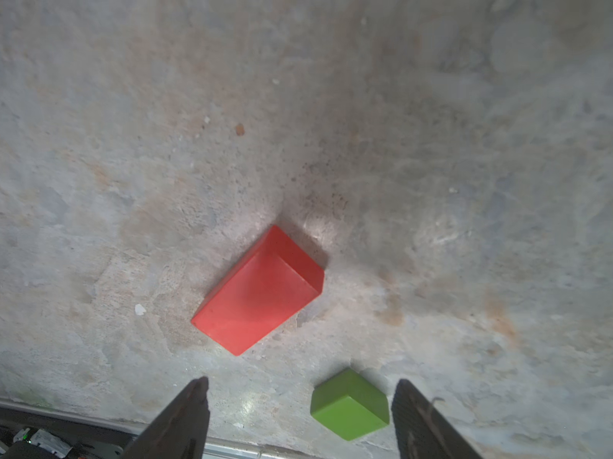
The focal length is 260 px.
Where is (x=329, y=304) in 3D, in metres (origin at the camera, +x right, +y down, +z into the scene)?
(0.010, 0.033, 0.119)

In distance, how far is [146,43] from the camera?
0.086 m

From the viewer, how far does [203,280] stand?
5.01 inches

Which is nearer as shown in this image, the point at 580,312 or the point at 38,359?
the point at 580,312

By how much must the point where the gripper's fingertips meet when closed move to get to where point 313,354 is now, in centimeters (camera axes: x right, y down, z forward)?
(0.6, 0.8, 4.3)

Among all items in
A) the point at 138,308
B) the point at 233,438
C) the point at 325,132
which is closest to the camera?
the point at 325,132

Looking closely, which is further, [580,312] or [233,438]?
[233,438]

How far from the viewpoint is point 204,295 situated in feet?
0.431

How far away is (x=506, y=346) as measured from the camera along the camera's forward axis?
4.37 inches

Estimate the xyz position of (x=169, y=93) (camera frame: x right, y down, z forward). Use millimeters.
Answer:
(-48, -44, 91)

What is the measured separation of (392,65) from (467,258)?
0.068 m

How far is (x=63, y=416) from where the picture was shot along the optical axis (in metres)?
0.233

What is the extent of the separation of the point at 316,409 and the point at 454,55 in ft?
0.504

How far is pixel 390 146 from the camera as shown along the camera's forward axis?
8.6cm

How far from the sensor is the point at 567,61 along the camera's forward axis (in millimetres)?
70

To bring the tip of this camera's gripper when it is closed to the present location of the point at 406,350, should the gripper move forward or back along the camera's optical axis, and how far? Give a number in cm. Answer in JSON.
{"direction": "forward", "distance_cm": 2.9}

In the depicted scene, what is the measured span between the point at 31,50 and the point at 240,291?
113 mm

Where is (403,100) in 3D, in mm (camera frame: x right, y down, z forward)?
(29, -36, 80)

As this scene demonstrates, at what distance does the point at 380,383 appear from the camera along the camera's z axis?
0.135m

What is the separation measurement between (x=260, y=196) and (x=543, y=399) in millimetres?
156

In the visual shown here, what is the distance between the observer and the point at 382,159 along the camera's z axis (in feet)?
0.290

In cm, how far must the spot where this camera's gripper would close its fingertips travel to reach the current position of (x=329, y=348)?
4.1

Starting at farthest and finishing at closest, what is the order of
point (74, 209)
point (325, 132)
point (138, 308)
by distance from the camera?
point (138, 308) > point (74, 209) > point (325, 132)

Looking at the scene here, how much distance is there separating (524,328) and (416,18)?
11.3 centimetres

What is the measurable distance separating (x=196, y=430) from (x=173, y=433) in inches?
0.67

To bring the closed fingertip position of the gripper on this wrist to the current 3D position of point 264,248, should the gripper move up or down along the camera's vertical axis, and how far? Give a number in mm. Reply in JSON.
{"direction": "up", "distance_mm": 48}
